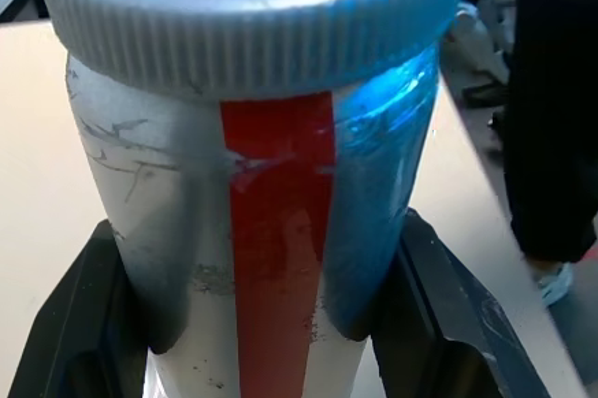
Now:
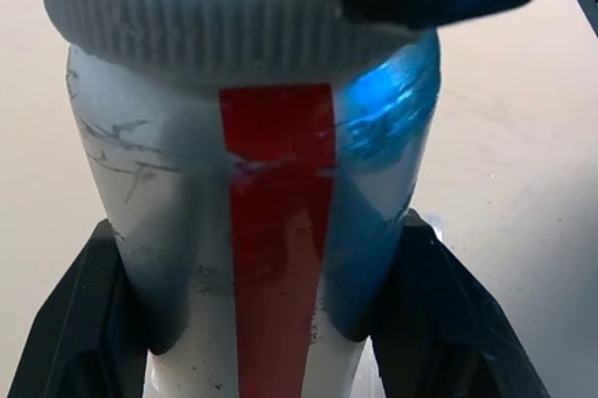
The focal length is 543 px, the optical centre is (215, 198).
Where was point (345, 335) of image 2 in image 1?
on the gripper
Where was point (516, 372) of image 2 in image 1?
on the gripper
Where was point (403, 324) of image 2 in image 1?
on the gripper
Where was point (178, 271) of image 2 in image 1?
on the gripper
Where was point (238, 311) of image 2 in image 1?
on the gripper
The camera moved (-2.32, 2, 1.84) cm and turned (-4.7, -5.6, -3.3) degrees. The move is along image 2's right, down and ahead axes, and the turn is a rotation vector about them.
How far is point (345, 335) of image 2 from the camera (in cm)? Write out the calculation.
In image 1: it moves with the camera, so can't triangulate
Estimated depth ≈ 9.5 cm
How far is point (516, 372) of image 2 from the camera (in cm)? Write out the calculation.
In image 1: it moves with the camera, so can't triangulate
Estimated depth ≈ 7.2 cm
